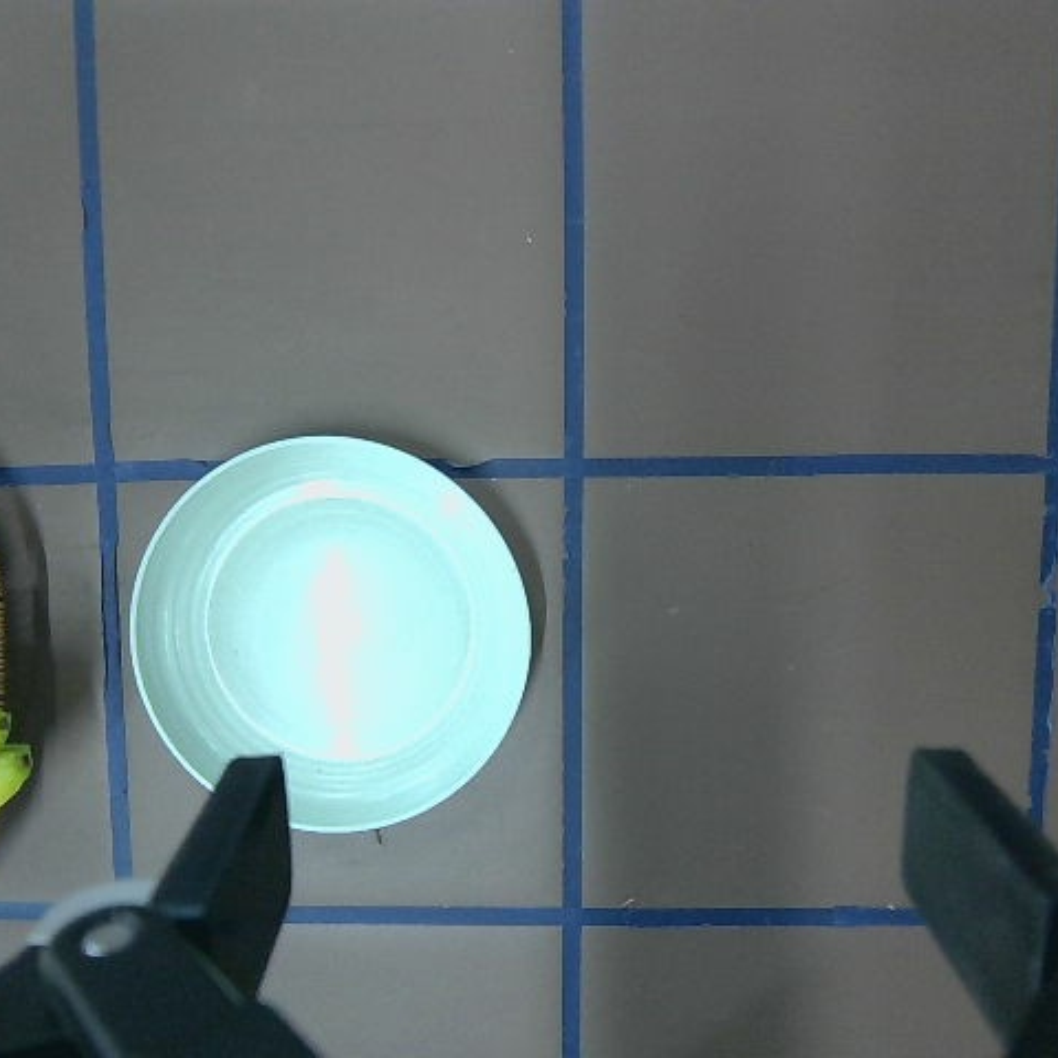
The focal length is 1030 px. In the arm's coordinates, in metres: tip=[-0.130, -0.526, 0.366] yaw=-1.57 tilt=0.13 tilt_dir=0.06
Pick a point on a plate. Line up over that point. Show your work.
Plate: pixel (329, 605)
Where the gripper would land: (566, 543)
Offset right in the image ≈ -0.121 m
Offset up in the image ≈ -0.029 m
Image right, in the arm's axes = (cos(yaw), sin(yaw)) = (cos(-1.57), sin(-1.57)) = (0.001, -1.000)
Image up, in the arm's axes = (-sin(yaw), cos(yaw)) = (1.000, 0.001)
Move = offset right × image right + offset up × image up = -0.121 × (0.001, -1.000) + (-0.029) × (1.000, 0.001) = (-0.029, 0.121) m
Goal = tip + move = (-0.130, -0.526) + (-0.029, 0.121) = (-0.159, -0.405) m
Length of the move = √((-0.029)² + 0.121²) = 0.124 m
Already lined up (within 0.02 m)? 0.124 ≥ 0.02, so no
